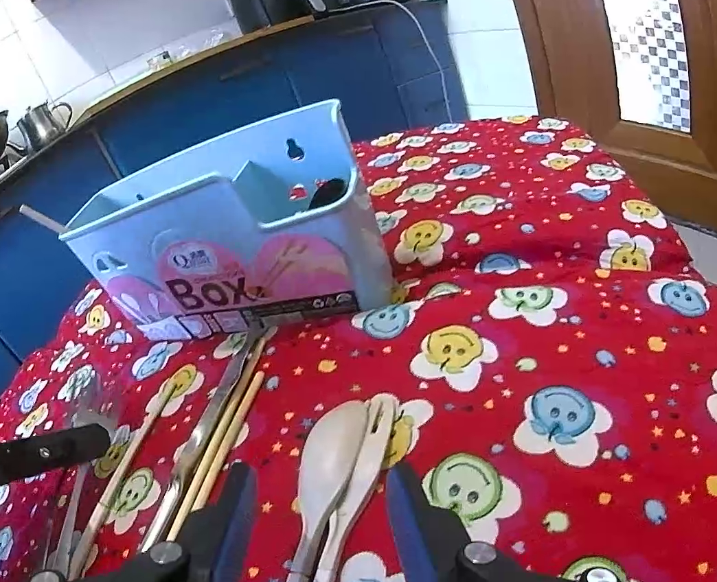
### Where in the image can you see the red smiley-flower cloth?
(591, 337)

### Where in the image can you see the cream spoon?
(334, 461)

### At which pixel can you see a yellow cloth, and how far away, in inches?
not in view

